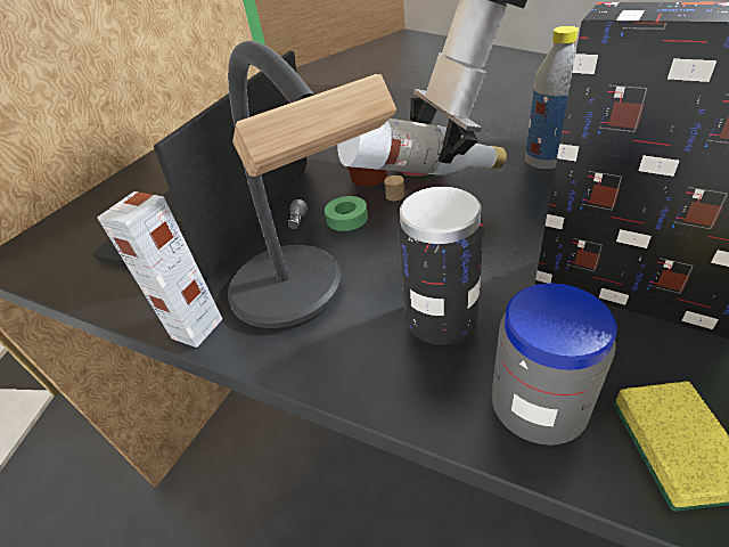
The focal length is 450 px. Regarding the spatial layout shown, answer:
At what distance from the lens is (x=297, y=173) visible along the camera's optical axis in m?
0.765

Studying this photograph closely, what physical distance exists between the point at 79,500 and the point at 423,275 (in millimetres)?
1221

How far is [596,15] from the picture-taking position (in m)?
0.344

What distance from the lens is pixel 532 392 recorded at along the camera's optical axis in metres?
0.335

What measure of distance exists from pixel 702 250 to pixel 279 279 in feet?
1.400

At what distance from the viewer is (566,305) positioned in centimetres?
33.7

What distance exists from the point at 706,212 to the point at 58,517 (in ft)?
4.734

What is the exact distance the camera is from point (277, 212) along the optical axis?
2.295ft

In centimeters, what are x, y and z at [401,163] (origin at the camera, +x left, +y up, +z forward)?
(-4.4, 13.0, 53.6)

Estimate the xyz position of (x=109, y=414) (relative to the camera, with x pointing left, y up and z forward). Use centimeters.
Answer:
(55.2, -30.5, 97.9)

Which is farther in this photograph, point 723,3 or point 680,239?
point 680,239

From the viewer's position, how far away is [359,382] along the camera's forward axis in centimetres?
44.8

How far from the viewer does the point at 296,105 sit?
24.2 centimetres

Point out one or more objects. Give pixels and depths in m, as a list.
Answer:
- bolt (297, 213): 0.657 m
- jar (551, 361): 0.309 m
- sponge (678, 443): 0.343 m

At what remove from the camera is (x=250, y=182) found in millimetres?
447

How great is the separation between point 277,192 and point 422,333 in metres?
0.370

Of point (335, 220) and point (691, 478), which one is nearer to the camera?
point (691, 478)

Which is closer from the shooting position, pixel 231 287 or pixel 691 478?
pixel 691 478
